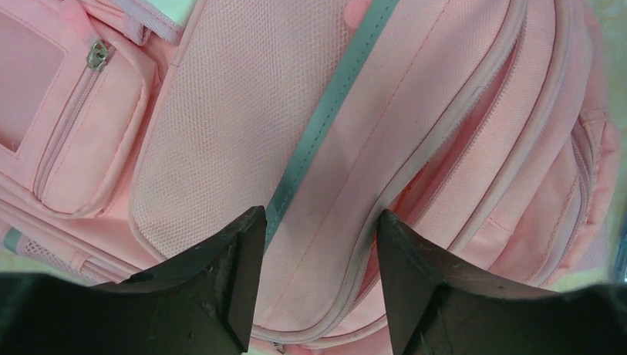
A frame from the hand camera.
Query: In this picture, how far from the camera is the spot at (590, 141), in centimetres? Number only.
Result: 16.9
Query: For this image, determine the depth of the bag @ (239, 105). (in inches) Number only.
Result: 6.6
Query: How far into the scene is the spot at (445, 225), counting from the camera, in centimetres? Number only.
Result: 16.1
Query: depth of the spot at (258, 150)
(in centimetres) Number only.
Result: 16.9
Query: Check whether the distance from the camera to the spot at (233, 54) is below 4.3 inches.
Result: no
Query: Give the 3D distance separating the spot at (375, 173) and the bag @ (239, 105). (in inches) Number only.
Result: 3.0
